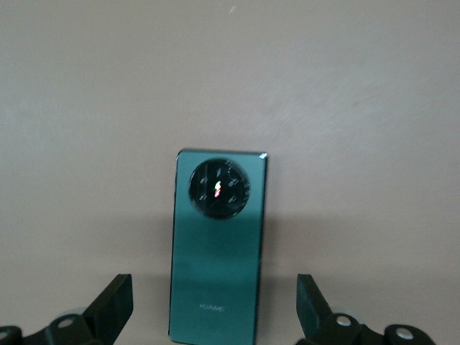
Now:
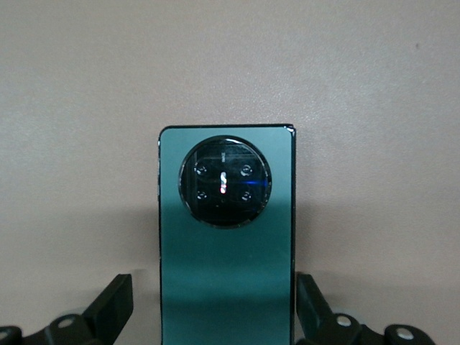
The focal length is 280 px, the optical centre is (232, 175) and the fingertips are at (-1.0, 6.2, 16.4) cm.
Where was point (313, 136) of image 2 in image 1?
[280, 161]
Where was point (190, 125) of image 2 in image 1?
[199, 148]
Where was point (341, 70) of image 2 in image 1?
[302, 117]
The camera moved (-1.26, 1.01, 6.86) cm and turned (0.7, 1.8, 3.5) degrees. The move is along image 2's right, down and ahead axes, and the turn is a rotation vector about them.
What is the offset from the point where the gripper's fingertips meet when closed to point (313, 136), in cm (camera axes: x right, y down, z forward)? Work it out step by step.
Match in image 1: (280, 161)
Lens distortion: small
Without the rotation = (280, 161) rotated by (-0.7, -1.8, -3.5) degrees = (270, 162)
Shift in x = 270 − 313 = -43 px
Pixels from centre = 270 − 232 = 38 px
Depth = (focal length × move right − pixels from centre × move ahead) / shift = (280 × (-1.26) − 38 × 6.86) / (-43) = (-352.8 − 260.68) / (-43) = -613.48 / (-43) = 14.3 cm
Right of the camera = (x − centre x) × depth / focal length = (313 − 232) × 14.3 / 280 = 4.1 cm
Down from the camera = (y − centre y) × depth / focal length = (136 − 175) × 14.3 / 280 = -2.0 cm
Offset = (right, down, depth) − fingertips = (4.1, -2.0, 14.3) − (-1.0, 6.2, 16.4) = (5.1, -8.2, -2.1) cm
Between the fingers? no
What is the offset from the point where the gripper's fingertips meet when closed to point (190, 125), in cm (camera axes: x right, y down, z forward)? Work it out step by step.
Match in image 1: (199, 148)
Lens distortion: small
Without the rotation = (199, 148) rotated by (-0.7, -1.8, -3.5) degrees = (189, 154)
Shift in y = 154 − 125 = 29 px
Pixels from centre = 154 − 175 = -21 px
Depth = (focal length × move down − pixels from centre × move ahead) / shift = (280 × 1.01 − (-21) × 6.86) / 29 = (282.8 − (-144.06)) / 29 = 426.86 / 29 = 14.7 cm
Right of the camera = (x − centre x) × depth / focal length = (190 − 232) × 14.7 / 280 = -2.2 cm
Down from the camera = (y − centre y) × depth / focal length = (125 − 175) × 14.7 / 280 = -2.6 cm
Offset = (right, down, depth) − fingertips = (-2.2, -2.6, 14.7) − (-1.0, 6.2, 16.4) = (-1.2, -8.8, -1.7) cm
Between the fingers? no
